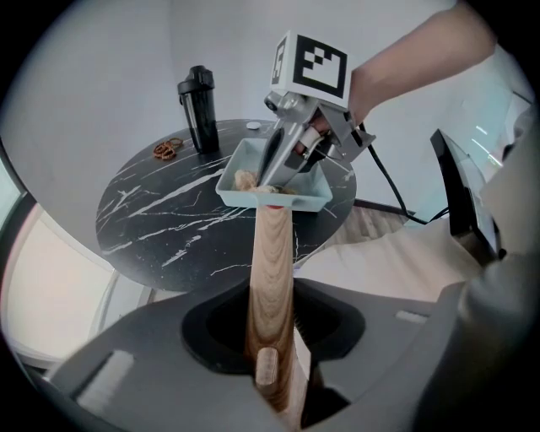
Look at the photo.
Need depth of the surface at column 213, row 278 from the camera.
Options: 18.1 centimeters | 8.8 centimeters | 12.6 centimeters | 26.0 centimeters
12.6 centimeters
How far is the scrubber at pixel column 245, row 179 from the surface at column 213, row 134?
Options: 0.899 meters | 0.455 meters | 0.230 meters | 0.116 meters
0.230 meters
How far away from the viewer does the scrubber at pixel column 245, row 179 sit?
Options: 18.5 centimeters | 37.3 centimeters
18.5 centimeters
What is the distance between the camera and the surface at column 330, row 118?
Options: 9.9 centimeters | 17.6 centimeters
9.9 centimeters
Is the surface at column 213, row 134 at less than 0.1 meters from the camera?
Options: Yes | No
No
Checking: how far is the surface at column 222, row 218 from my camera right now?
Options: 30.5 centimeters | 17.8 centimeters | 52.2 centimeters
17.8 centimeters
